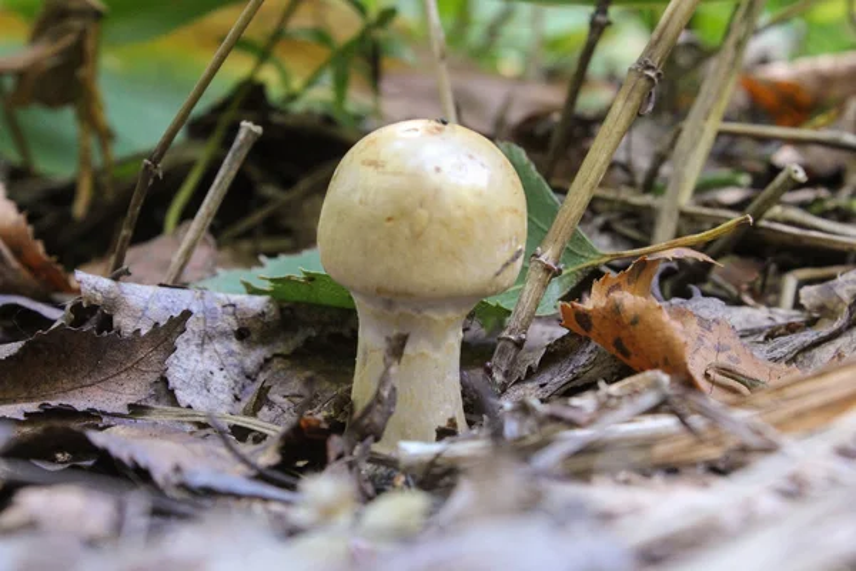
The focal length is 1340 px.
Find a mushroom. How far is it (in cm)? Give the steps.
Position in the image: (421, 257)
Edge pixels: (407, 437), (430, 120)
Size in pixels = √((430 − 407)² + (437 − 120)²) = 318 px
Real size ≈ 5.4 cm
Distance = focal length × real size ÷ size in pixels = 1340 × 5.4 ÷ 318 = 22.8 cm
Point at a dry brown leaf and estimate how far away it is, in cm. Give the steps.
Position in the image: (209, 337)
Edge pixels: (83, 297), (343, 331)
Size in pixels = √((343 − 83)² + (331 − 297)²) = 262 px
Real size ≈ 5.5 cm
Distance = focal length × real size ÷ size in pixels = 1340 × 5.5 ÷ 262 = 28.1 cm
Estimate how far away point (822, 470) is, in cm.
19.9
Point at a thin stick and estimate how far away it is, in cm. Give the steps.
Position in the image: (672, 243)
Edge pixels: (568, 270), (751, 221)
Size in pixels = √((751 − 568)² + (270 − 221)²) = 189 px
Real size ≈ 3.8 cm
Distance = focal length × real size ÷ size in pixels = 1340 × 3.8 ÷ 189 = 26.9 cm
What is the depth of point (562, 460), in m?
0.206
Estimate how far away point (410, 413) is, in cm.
24.6
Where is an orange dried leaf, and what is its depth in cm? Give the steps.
Position in the image: (664, 329)
Edge pixels: (564, 303), (781, 377)
Size in pixels = √((781 − 564)² + (377 − 303)²) = 229 px
Real size ≈ 4.3 cm
Distance = focal length × real size ÷ size in pixels = 1340 × 4.3 ÷ 229 = 25.2 cm
